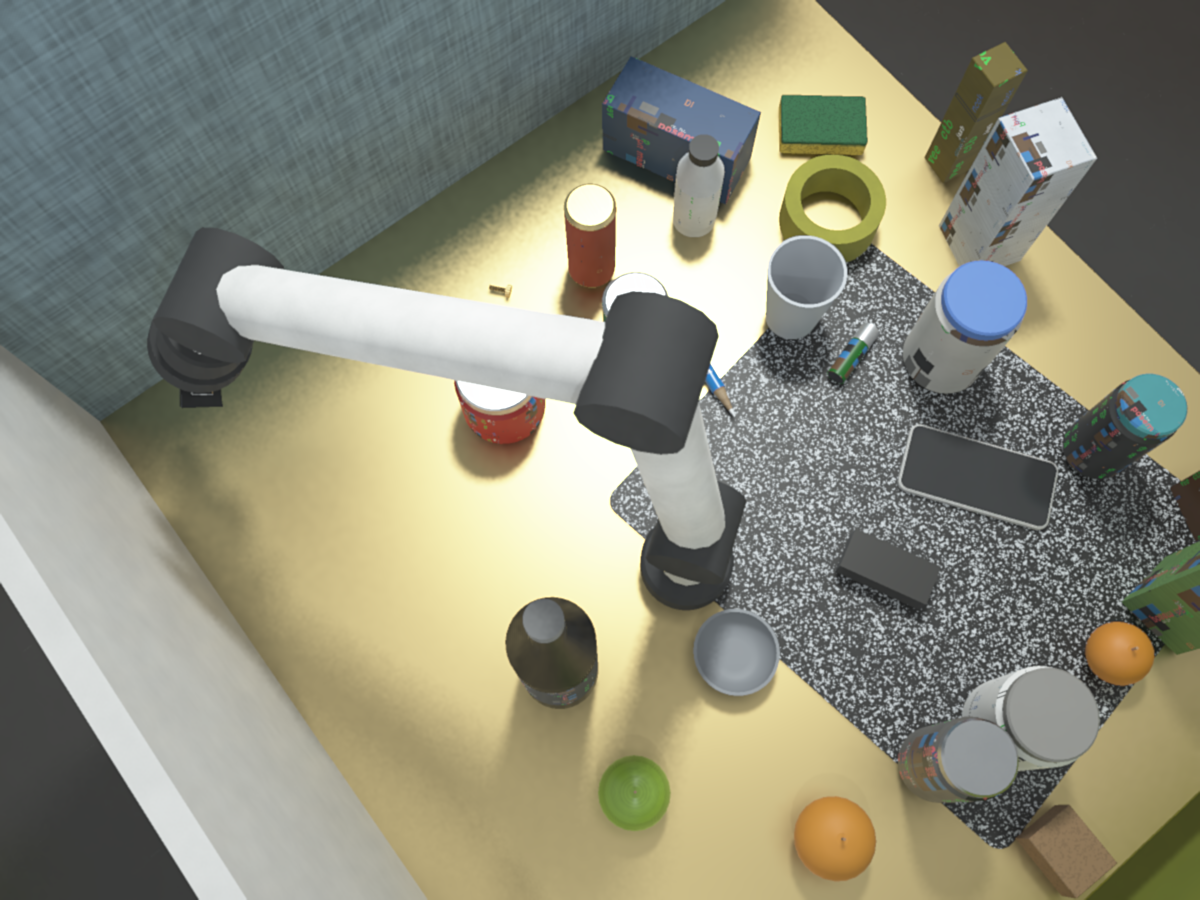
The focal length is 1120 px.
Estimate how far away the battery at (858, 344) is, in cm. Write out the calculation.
True span ≈ 7.6 cm
Endpoints: (833, 380), (873, 325)
Span in the image = √((873 - 833)² + (380 - 325)²) = 68 px
Depth = focal length × true span / span in the image = 1120 × 7.6 / 68 = 125.2 cm
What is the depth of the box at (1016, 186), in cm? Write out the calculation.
True span ≈ 9.7 cm
Endpoints: (977, 157), (1053, 214)
Span in the image = √((1053 - 977)² + (214 - 157)²) = 95 px
Depth = focal length × true span / span in the image = 1120 × 9.7 / 95 = 114.4 cm
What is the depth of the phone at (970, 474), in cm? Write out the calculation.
True span ≈ 15.4 cm
Endpoints: (904, 456), (1052, 498)
Span in the image = √((1052 - 904)² + (498 - 456)²) = 154 px
Depth = focal length × true span / span in the image = 1120 × 15.4 / 154 = 112.0 cm
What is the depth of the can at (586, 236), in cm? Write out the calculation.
True span ≈ 5.0 cm
Endpoints: (566, 236), (615, 236)
Span in the image = 615 - 566 = 49 px
Depth = focal length × true span / span in the image = 1120 × 5.0 / 49 = 114.3 cm
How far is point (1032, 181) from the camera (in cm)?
103.9
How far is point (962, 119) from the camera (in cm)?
117.3
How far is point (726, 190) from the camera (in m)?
1.23
